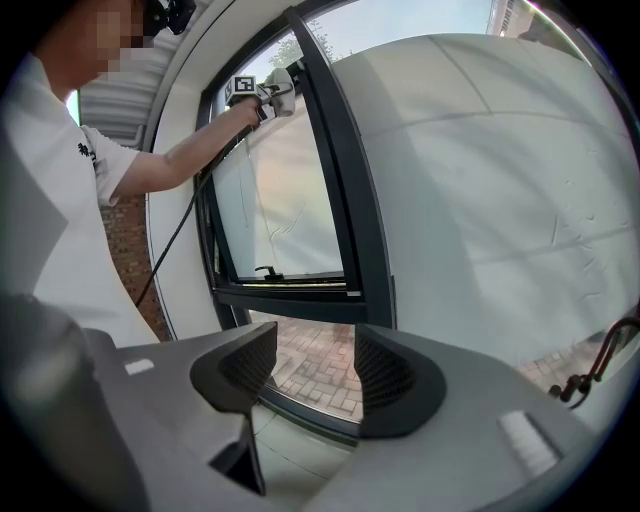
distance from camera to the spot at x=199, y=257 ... 29.1 inches
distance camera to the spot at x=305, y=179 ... 19.7 inches
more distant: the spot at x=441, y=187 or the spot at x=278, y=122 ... the spot at x=278, y=122
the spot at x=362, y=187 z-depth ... 11.4 inches
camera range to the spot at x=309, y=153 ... 18.5 inches
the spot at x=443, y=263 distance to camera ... 12.5 inches
